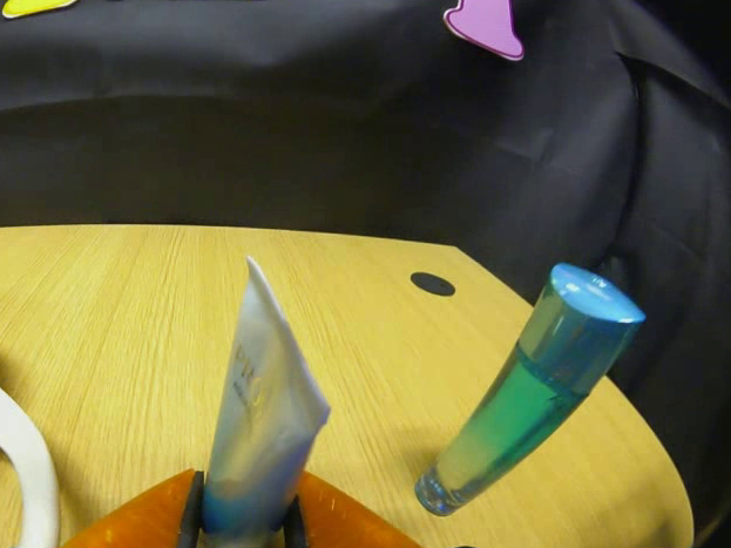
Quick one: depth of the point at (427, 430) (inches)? 7.9 in or so.
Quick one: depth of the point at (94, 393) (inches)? 5.8 in or so.
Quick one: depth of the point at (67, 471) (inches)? 4.0 in or so.
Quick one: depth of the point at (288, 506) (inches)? 3.6 in or so.
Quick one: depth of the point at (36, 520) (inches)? 2.2 in or so.
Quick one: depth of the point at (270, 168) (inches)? 16.0 in or so.
